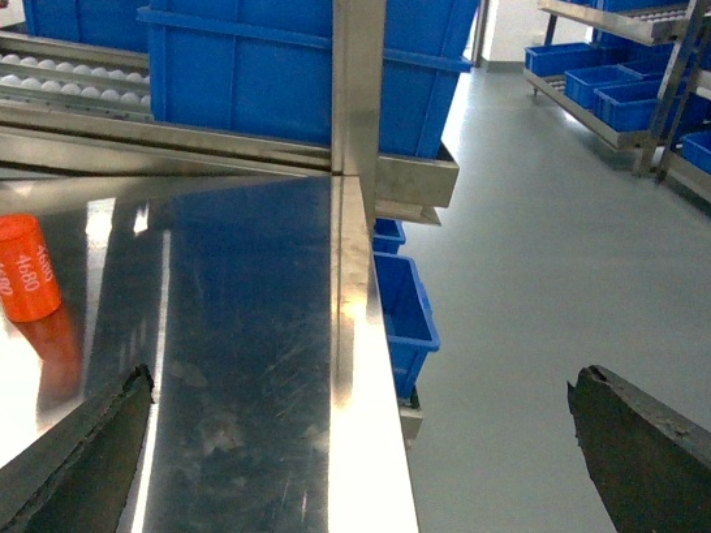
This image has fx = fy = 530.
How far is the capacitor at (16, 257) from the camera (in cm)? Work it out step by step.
Actual size ≈ 9.2 cm
Endpoints: (2, 215), (37, 320)
Apparent size = √((37 − 2)² + (320 − 215)²) = 111 px
Distance from the camera = focal length × actual size ÷ apparent size = 530 × 9.2 ÷ 111 = 43.9 cm
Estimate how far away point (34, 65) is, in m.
1.04
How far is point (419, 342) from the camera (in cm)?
109.6
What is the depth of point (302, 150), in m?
0.77
